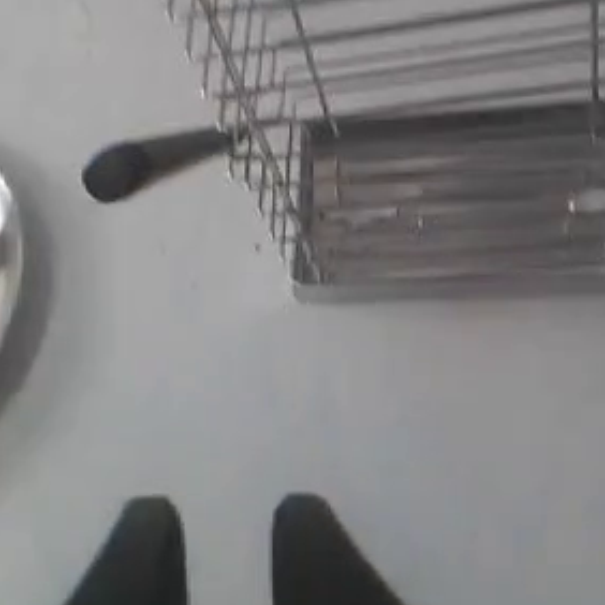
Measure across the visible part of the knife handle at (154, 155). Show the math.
Real size ≈ 7.5 cm
Opposite edges: (84, 188), (213, 128)
Size in the image = sqrt((213 - 84)^2 + (188 - 128)^2) = 142 px
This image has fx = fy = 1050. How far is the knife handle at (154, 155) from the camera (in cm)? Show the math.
Depth = focal length * real size / size in the image = 1050 * 7.5 / 142 = 55.5 cm
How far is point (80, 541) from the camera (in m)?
0.445
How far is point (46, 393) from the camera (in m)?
0.492
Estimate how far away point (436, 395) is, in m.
0.446
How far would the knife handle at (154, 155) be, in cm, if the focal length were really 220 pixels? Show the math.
Depth = focal length * real size / size in the image = 220 * 7.5 / 142 = 11.6 cm
